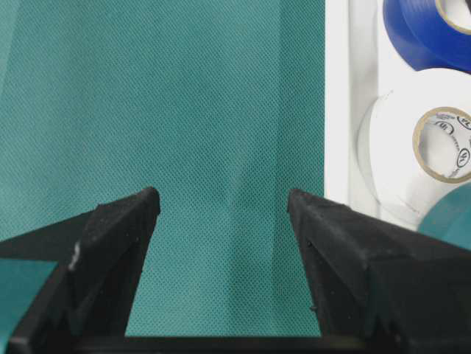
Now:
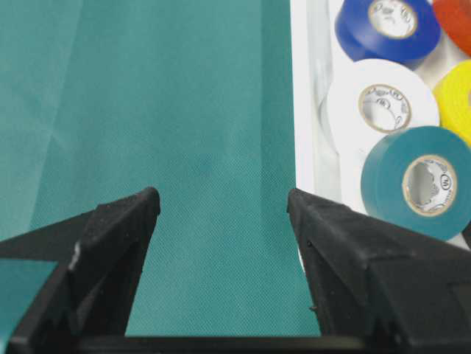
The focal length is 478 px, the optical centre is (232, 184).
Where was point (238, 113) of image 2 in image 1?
[246, 141]
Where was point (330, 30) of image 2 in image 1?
[377, 10]
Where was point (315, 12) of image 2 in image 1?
out of view
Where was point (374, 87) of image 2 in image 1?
[438, 112]
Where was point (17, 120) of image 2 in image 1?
out of view
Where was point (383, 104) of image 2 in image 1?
[443, 127]
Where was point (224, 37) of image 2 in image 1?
[228, 22]
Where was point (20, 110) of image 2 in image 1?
out of view
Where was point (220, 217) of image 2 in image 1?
[216, 294]
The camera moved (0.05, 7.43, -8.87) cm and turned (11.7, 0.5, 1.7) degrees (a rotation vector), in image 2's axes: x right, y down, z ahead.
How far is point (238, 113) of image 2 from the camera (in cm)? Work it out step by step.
Same point in image 1: (246, 141)
Lens distortion: small
Without the rotation = (246, 141) rotated by (-11.7, -0.5, -1.7) degrees = (242, 239)
Shift in y = 239 - 113 = 126 px
Pixels from centre = 239 - 184 = 55 px
Depth = (focal length * move down - pixels from centre * move ahead) / shift = (478 * 7.43 - 55 * (-8.87)) / 126 = (3551.54 - (-487.85)) / 126 = 4039.39 / 126 = 32.1 cm
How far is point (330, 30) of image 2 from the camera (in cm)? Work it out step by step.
Same point in image 1: (377, 10)
Lens distortion: small
Without the rotation = (377, 10) rotated by (-11.7, -0.5, -1.7) degrees = (362, 111)
Shift in y = 111 - 30 = 81 px
Pixels from centre = 111 - 184 = -73 px
Depth = (focal length * move down - pixels from centre * move ahead) / shift = (478 * 7.43 - (-73) * (-8.87)) / 81 = (3551.54 - 647.51) / 81 = 2904.03 / 81 = 35.9 cm
